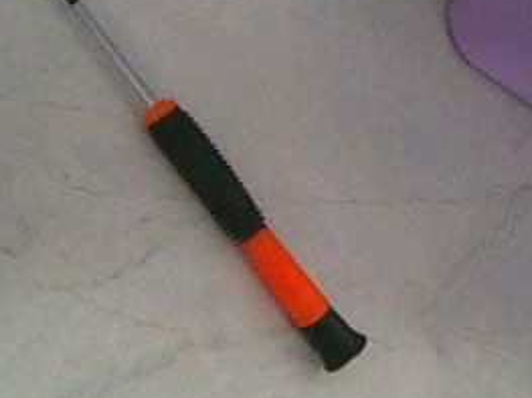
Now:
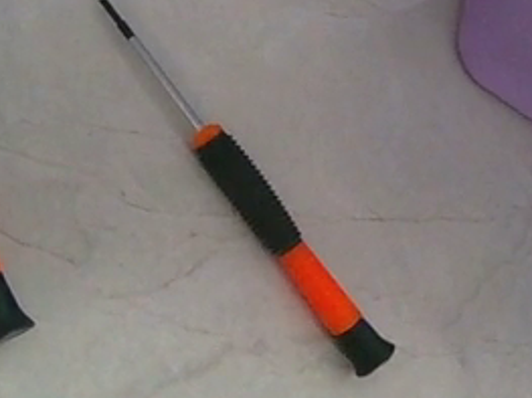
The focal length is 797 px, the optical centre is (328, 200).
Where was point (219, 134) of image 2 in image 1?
[174, 110]
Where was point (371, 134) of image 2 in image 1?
[342, 109]
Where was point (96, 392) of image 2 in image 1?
[35, 396]
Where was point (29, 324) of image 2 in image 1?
out of view
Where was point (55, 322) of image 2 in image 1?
out of view
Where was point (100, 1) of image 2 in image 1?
out of view
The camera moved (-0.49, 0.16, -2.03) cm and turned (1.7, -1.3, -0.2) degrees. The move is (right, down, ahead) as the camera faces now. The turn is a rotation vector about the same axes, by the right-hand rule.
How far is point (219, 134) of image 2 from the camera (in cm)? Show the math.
Match in image 1: (174, 110)
Lens distortion: small
Without the rotation = (174, 110) rotated by (-1.7, 1.3, 0.2) degrees = (193, 134)
Disparity in x = 193 − 219 = -26 px
Pixels from centre = 193 − 328 = -135 px
Depth = (focal length × move right − pixels from centre × move ahead) / disparity = (797 × (-0.49) − (-135) × (-2.03)) / (-26) = (-390.53 − 274.05) / (-26) = -664.58 / (-26) = 25.6 cm
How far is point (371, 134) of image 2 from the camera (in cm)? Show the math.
Match in image 1: (342, 109)
Lens distortion: small
Without the rotation = (342, 109) rotated by (-1.7, 1.3, 0.2) degrees = (360, 133)
Disparity in x = 360 − 371 = -11 px
Pixels from centre = 360 − 328 = 32 px
Depth = (focal length × move right − pixels from centre × move ahead) / disparity = (797 × (-0.49) − 32 × (-2.03)) / (-11) = (-390.53 − (-64.96)) / (-11) = -325.57 / (-11) = 29.6 cm
